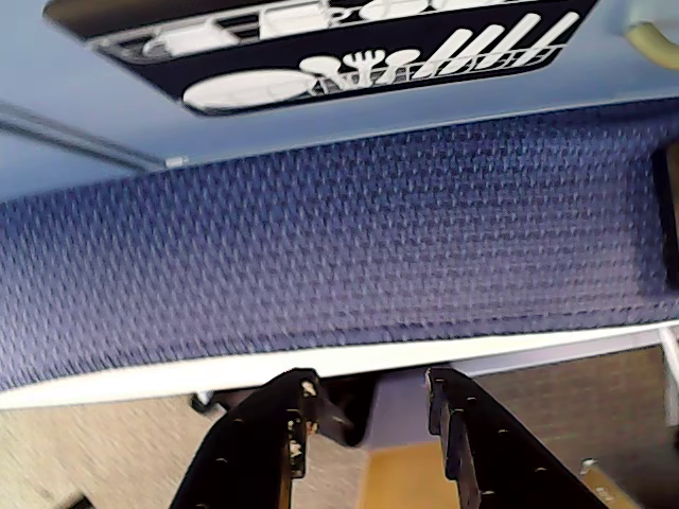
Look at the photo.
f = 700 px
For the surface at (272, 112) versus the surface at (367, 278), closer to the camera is the surface at (272, 112).
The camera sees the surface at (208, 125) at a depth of 26.6 centimetres.
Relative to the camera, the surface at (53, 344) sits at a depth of 32.8 centimetres.
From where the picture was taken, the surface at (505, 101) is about 28.0 centimetres away.
